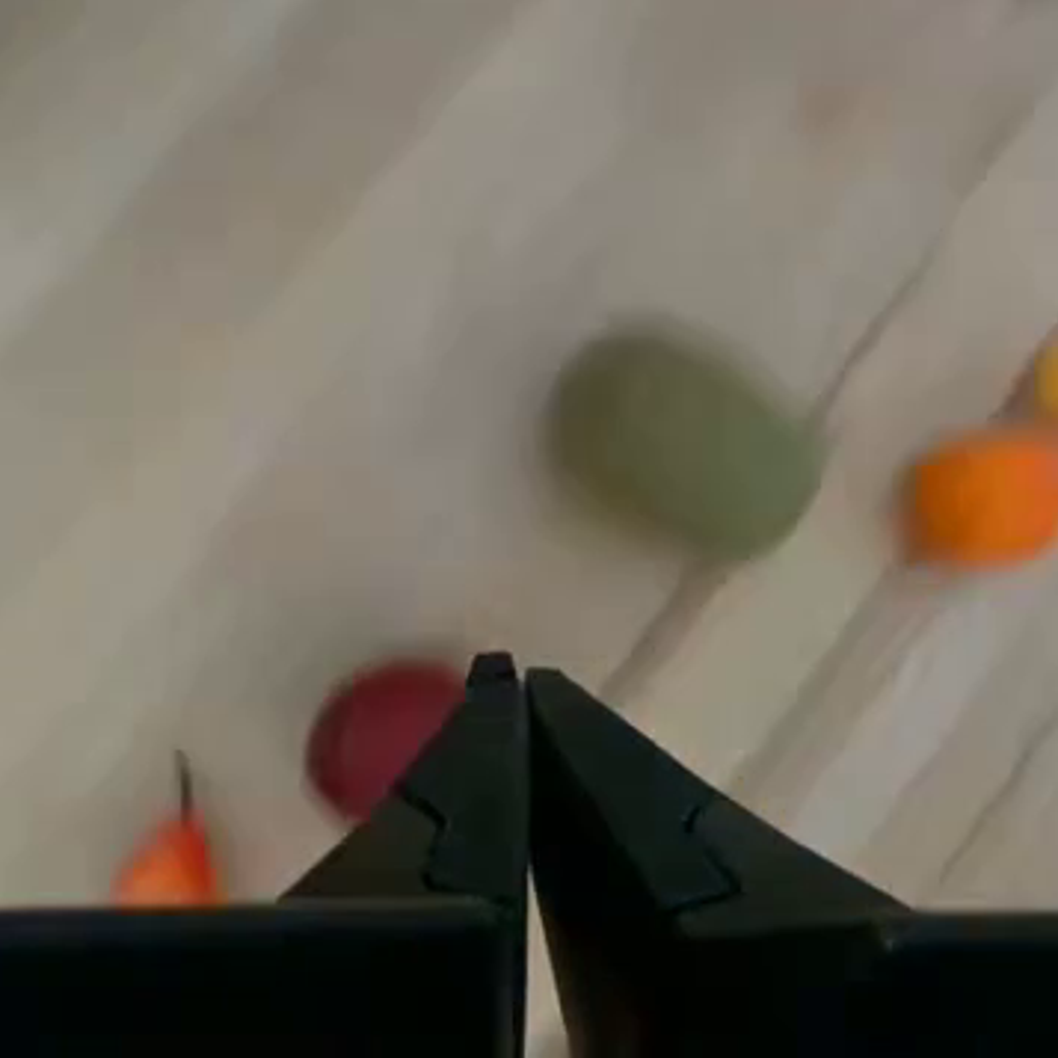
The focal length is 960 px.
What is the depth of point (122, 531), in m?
0.251
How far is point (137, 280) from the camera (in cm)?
25.4
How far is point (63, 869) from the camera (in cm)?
24.5
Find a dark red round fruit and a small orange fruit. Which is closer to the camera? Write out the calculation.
Dark red round fruit: at (389, 706), depth ~ 22.6 cm
Small orange fruit: at (994, 481), depth ~ 26.4 cm
Comparison: 22.6 < 26.4
Answer: dark red round fruit
